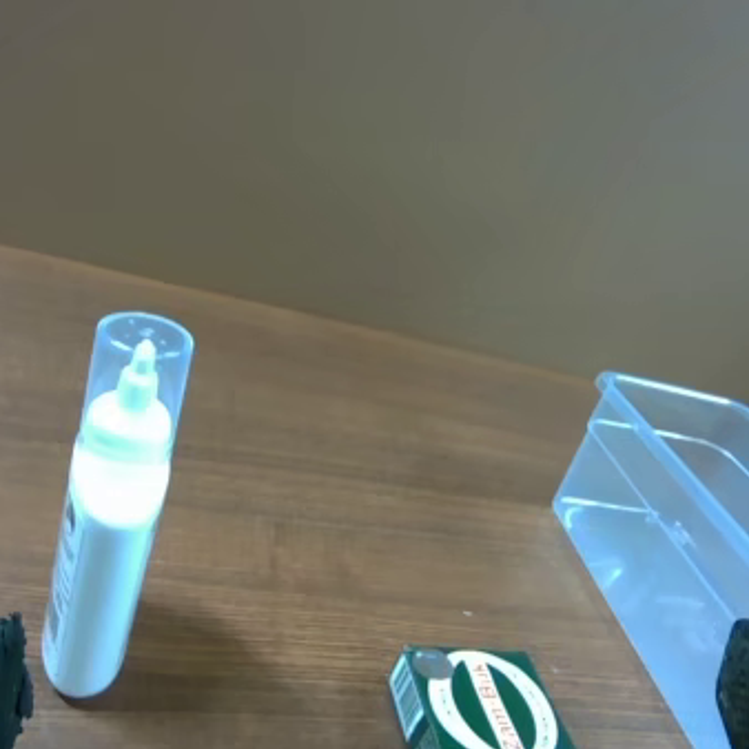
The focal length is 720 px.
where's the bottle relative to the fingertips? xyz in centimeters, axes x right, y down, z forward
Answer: (-7.8, -0.8, 12.3)
